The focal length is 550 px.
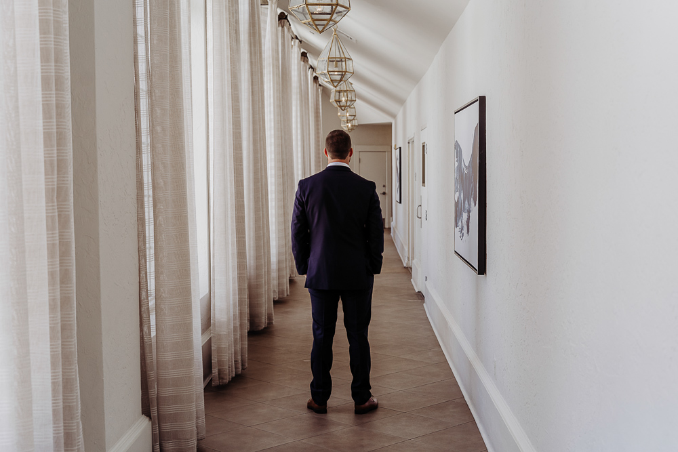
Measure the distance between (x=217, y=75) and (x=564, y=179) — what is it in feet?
10.2

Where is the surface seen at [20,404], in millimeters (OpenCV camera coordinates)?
(-903, 507, 1544)

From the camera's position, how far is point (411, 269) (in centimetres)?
1028

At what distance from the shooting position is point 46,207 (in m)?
1.64

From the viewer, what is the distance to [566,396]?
2055 mm

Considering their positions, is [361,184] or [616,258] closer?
[616,258]

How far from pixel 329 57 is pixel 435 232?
7.38ft

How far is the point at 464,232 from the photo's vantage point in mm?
3998

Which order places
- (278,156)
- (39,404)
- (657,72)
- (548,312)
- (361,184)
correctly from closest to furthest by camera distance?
(657,72), (39,404), (548,312), (361,184), (278,156)

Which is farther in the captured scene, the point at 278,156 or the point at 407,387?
the point at 278,156

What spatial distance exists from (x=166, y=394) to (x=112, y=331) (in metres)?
0.78

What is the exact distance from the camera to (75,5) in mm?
2031

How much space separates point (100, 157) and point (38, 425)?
1027 millimetres

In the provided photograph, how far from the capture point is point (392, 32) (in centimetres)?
606

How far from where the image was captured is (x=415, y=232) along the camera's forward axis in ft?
30.3

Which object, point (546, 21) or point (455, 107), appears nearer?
point (546, 21)

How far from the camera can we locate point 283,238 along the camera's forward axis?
753cm

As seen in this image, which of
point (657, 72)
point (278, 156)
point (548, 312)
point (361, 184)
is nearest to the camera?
point (657, 72)

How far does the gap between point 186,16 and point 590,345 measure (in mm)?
2888

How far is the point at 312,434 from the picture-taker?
11.3ft

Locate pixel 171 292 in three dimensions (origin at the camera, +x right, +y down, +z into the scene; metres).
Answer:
(-0.91, 0.36, 2.96)

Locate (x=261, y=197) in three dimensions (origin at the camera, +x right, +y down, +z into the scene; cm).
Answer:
(-82, -30, 574)

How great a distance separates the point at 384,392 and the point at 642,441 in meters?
2.85
